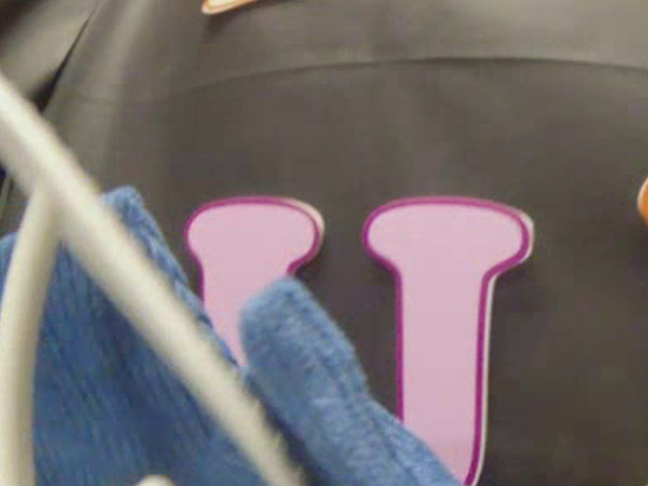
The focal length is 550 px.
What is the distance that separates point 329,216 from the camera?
1.380 ft

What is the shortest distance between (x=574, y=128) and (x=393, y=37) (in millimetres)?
186

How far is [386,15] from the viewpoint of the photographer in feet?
1.454

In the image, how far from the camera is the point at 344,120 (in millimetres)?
431

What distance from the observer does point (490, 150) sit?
14.40 inches

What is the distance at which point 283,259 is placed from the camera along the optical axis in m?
0.431

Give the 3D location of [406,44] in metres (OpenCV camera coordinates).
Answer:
(0.051, -0.186, 0.423)

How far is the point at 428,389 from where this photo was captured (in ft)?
1.158

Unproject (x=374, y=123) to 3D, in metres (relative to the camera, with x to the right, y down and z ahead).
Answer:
(0.033, -0.104, 0.416)

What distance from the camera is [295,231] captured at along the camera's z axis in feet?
1.421

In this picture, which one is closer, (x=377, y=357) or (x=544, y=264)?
(x=544, y=264)

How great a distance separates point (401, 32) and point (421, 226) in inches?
7.73

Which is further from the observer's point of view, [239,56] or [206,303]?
[239,56]

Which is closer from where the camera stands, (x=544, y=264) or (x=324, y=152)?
(x=544, y=264)

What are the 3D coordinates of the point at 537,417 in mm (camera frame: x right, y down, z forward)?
(134, 130, 312)

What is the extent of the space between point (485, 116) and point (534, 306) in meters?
0.162

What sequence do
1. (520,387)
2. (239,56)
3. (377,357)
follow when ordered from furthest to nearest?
(239,56)
(377,357)
(520,387)

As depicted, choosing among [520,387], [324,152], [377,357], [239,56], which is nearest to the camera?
[520,387]

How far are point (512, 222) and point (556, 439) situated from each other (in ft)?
0.555

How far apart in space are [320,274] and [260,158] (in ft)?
0.434

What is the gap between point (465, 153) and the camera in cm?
37.4

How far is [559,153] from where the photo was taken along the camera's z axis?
1.121 feet

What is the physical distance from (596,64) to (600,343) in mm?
237
